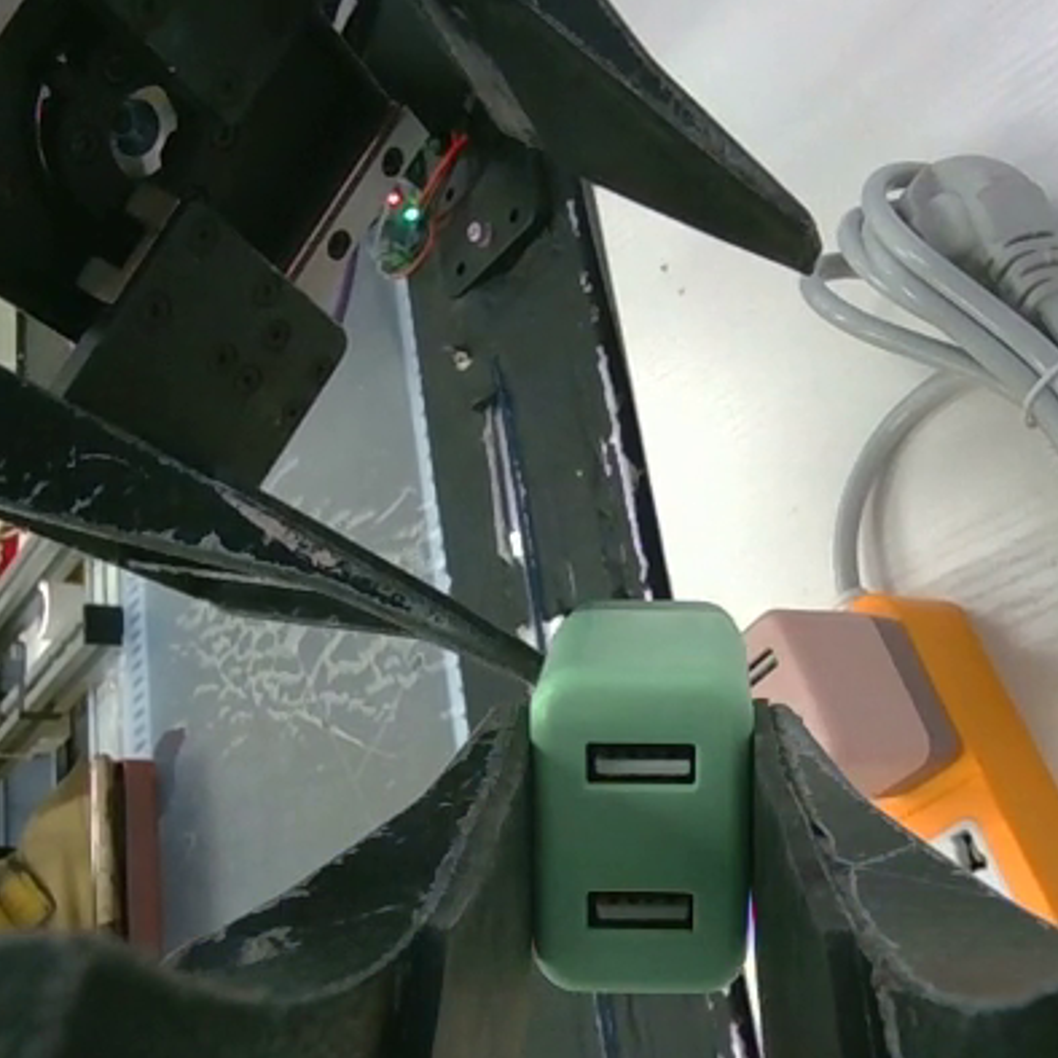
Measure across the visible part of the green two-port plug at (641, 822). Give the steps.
True size ≈ 4.7 cm
Edge pixels: (641, 602), (641, 992)
Apparent size = 992 - 602 = 390 px
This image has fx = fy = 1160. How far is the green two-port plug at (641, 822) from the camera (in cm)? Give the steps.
Distance = focal length × true size / apparent size = 1160 × 4.7 / 390 = 14.0 cm
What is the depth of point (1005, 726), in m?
0.293
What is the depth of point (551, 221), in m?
0.470
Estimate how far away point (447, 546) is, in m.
0.500
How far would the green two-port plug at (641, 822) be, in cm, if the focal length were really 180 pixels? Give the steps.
Distance = focal length × true size / apparent size = 180 × 4.7 / 390 = 2.2 cm
